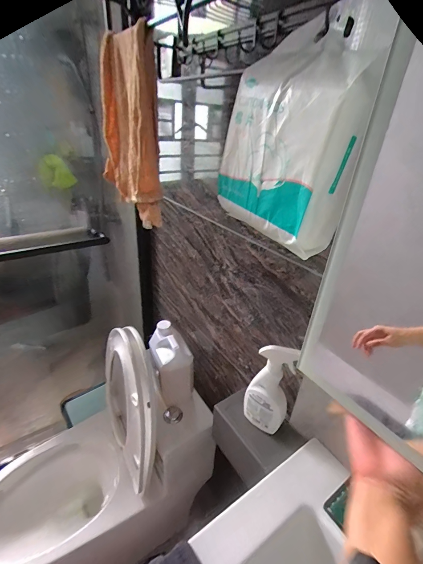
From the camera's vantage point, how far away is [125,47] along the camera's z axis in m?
0.551

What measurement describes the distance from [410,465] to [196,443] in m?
0.674

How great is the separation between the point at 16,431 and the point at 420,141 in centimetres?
220.5

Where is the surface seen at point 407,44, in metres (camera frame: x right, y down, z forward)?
(0.164, -0.198, 0.240)

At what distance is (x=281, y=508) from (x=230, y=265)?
1.715 feet

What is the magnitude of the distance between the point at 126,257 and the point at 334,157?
4.314 feet

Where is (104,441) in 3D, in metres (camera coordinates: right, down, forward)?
(-0.396, 0.591, 1.064)

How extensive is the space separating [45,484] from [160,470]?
0.455m

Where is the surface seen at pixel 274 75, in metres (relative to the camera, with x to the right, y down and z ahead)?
(0.084, -0.276, 0.383)

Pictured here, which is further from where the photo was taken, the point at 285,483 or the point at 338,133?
the point at 285,483

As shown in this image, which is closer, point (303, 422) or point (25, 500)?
point (303, 422)

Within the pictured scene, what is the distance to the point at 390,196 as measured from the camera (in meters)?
1.286

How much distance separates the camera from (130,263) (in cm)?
155.8

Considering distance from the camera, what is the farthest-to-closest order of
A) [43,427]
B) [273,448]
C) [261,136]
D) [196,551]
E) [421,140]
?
[43,427]
[421,140]
[273,448]
[196,551]
[261,136]

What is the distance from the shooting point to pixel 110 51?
0.585 m

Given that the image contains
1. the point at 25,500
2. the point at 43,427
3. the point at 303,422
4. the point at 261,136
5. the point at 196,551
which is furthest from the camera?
the point at 43,427

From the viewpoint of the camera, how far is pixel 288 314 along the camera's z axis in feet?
2.076

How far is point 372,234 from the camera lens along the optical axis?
1.404 m

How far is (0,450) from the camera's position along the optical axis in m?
1.316

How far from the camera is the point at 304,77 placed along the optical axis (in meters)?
0.354

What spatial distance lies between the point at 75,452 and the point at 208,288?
2.544 feet

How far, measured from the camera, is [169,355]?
0.830 meters

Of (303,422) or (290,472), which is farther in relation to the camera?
(303,422)
